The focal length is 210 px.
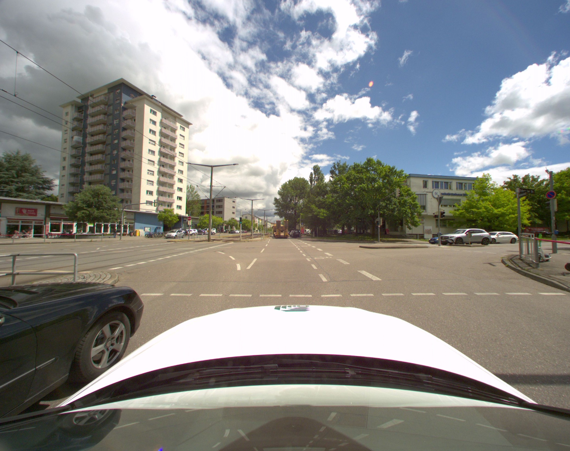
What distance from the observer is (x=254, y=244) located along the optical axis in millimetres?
23112

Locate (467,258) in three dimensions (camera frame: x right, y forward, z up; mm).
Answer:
(8254, 9836, -1569)

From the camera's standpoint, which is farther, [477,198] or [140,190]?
[140,190]

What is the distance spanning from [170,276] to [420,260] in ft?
33.3

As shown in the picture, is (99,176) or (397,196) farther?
(99,176)

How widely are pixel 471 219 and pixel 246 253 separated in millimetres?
42675

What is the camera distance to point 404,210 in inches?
1100

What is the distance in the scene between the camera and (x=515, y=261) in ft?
26.5

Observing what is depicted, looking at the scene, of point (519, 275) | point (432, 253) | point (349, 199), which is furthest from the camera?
point (349, 199)

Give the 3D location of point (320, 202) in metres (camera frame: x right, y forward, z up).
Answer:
(6.04, 40.90, 4.13)

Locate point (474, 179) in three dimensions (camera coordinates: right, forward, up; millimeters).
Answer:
(32165, 36901, 7612)

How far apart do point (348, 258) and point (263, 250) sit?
6.84 metres

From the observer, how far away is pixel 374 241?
2908 cm

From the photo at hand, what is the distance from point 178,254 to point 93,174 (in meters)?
71.6

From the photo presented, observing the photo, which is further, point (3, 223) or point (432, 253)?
point (3, 223)

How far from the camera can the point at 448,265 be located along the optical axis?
321 inches

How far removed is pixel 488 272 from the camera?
6.94 meters

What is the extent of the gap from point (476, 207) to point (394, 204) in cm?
1486

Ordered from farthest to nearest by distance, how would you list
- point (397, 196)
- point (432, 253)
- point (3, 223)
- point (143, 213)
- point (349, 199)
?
point (143, 213) > point (3, 223) > point (349, 199) > point (397, 196) > point (432, 253)

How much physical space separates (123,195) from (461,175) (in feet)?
244

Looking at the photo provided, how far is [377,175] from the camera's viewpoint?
97.2 feet

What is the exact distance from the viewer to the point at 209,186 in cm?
2698

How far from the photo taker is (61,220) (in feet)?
130
